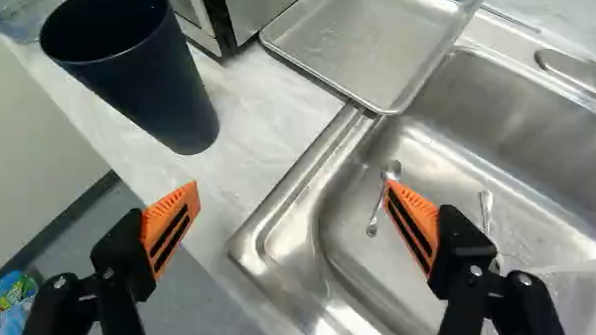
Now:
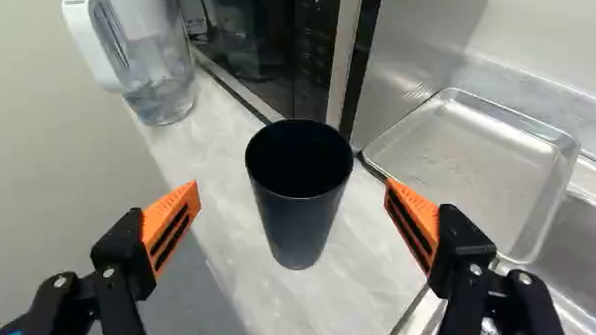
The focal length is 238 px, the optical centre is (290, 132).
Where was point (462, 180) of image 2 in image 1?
[361, 50]
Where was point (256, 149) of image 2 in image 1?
[69, 27]
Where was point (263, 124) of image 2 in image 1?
hidden
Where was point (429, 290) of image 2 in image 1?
[313, 149]
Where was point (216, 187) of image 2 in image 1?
hidden
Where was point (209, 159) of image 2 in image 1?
hidden
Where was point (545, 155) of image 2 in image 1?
[448, 15]
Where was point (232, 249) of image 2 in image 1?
[131, 148]
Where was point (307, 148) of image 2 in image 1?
[148, 22]
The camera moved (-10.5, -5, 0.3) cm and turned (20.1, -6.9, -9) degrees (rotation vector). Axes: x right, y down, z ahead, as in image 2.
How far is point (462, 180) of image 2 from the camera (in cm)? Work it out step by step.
Match in image 1: (361, 50)
Lens distortion: small
With the camera's turn undone = (361, 50) rotated by (-20.1, 6.9, 9) degrees = (395, 149)
Parallax in x = 395 - 462 = -67 px
Pixels from centre = 395 - 290 = 105 px
Depth = (focal length * move right - pixels from centre * move ahead) / parallax = (238 * (-10.5) - 105 * 0.3) / (-67) = (-2499 - 31.5) / (-67) = -2530.5 / (-67) = 37.8 cm
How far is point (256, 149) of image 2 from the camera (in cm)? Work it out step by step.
Match in image 1: (69, 27)
Lens distortion: small
With the camera's turn undone = (69, 27) rotated by (-20.1, 6.9, 9) degrees = (144, 96)
Parallax in x = 144 - 256 = -112 px
Pixels from centre = 144 - 290 = -146 px
Depth = (focal length * move right - pixels from centre * move ahead) / parallax = (238 * (-10.5) - (-146) * 0.3) / (-112) = (-2499 - (-43.8)) / (-112) = -2455.2 / (-112) = 21.9 cm
